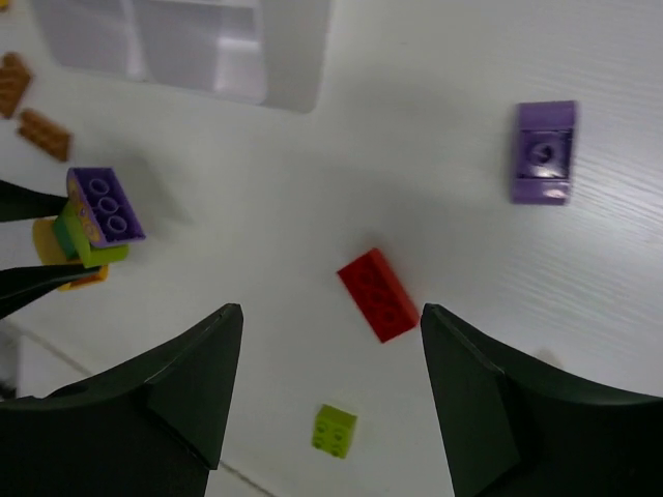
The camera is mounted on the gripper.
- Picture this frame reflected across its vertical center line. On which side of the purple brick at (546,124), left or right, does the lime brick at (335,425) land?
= right
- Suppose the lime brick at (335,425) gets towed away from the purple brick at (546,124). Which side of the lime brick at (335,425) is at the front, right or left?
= left
